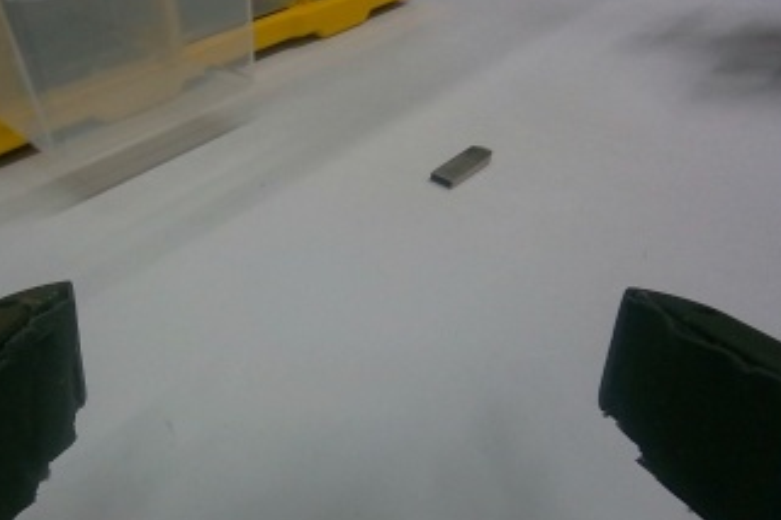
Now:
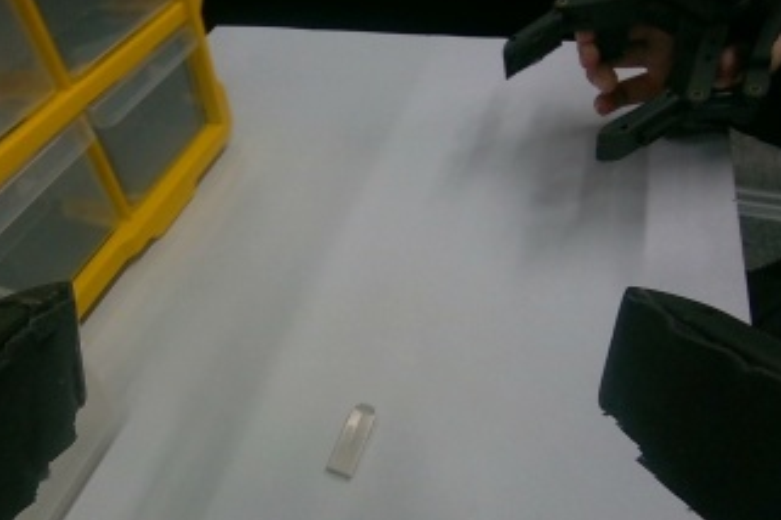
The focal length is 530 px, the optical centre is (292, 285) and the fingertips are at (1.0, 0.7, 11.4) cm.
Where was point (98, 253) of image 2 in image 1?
[274, 14]
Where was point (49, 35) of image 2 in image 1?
out of view
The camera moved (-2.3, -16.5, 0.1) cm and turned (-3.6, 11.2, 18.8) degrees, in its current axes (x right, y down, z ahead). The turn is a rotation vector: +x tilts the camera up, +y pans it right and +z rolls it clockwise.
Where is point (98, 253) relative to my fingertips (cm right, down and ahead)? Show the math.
Same point in image 1: (274, 14)
Lens distortion: small
Corrected for the turn = (274, 14) rotated by (3.6, -11.2, -18.8) degrees = (67, -2)
Parallax in y = -2 - 253 = -255 px
Pixels from centre = -2 - 285 = -287 px
Depth = (focal length · move down - pixels from centre · move ahead) / parallax = (530 · (-16.5) - (-287) · 0.1) / (-255) = (-8745 - (-28.7)) / (-255) = -8716.3 / (-255) = 34.2 cm
Right of the camera = (x - centre x) · depth / focal length = (98 - 292) · 34.2 / 530 = -12.5 cm
Down from the camera = (y - centre y) · depth / focal length = (253 - 285) · 34.2 / 530 = -2.1 cm
From the fingertips = (right, down, depth) - fingertips = (-12.5, -2.1, 34.2) - (1.0, 0.7, 11.4) = (-13.5, -2.8, 22.8) cm
Would the fingertips close on that exact spot? no
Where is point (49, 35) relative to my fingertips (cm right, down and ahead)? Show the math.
Same point in image 1: out of view, so can't triangulate
Depth ≈ 27.5 cm
Right of the camera ≈ -12.7 cm
Down from the camera ≈ -13.1 cm
From the fingertips = (right, down, depth) - fingertips = (-12.7, -13.1, 27.5) - (1.0, 0.7, 11.4) = (-13.7, -13.8, 16.1) cm
Would the fingertips close on that exact spot? no
